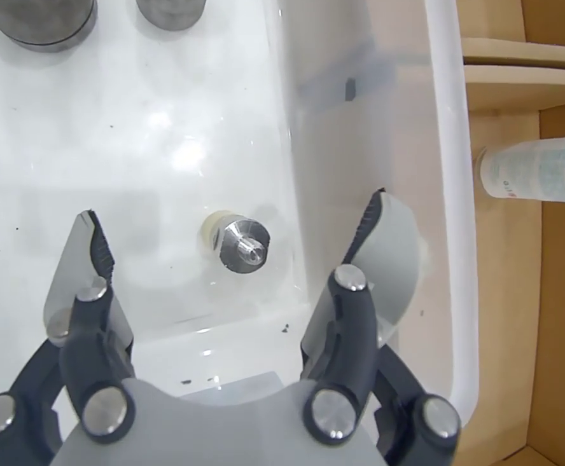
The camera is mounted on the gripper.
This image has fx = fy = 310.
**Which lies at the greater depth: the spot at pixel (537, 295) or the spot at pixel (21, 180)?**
spot at pixel (537, 295)

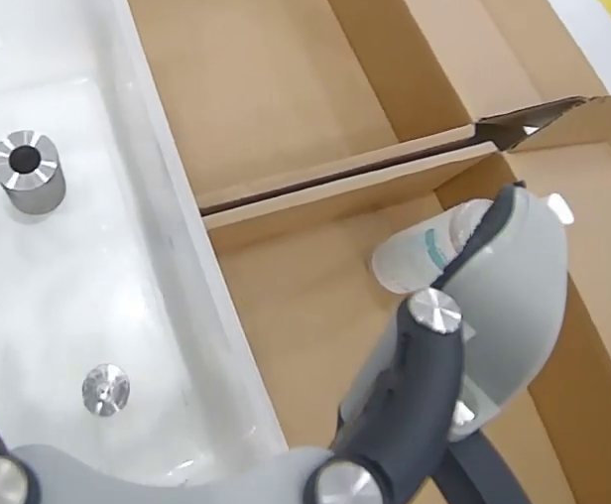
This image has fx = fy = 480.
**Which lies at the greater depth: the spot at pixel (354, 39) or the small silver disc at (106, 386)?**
spot at pixel (354, 39)

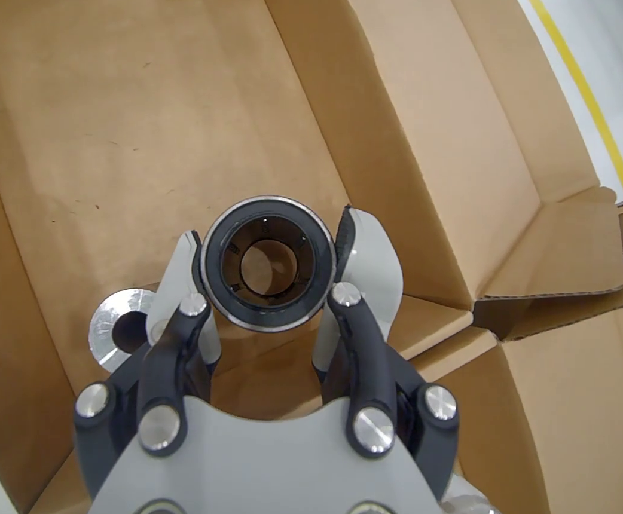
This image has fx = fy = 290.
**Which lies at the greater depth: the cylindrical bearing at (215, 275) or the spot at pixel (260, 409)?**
spot at pixel (260, 409)

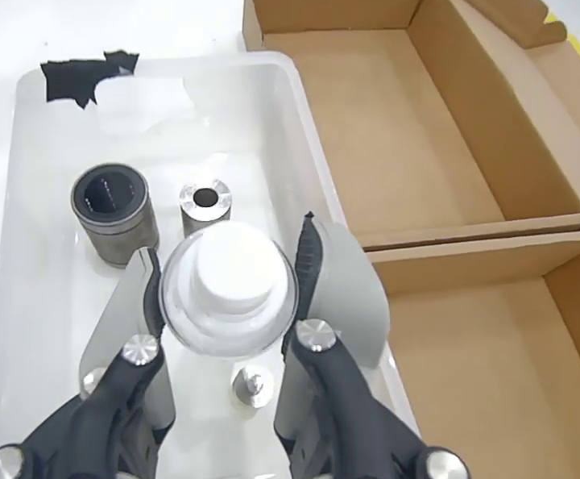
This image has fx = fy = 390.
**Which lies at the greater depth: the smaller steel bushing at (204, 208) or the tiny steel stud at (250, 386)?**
smaller steel bushing

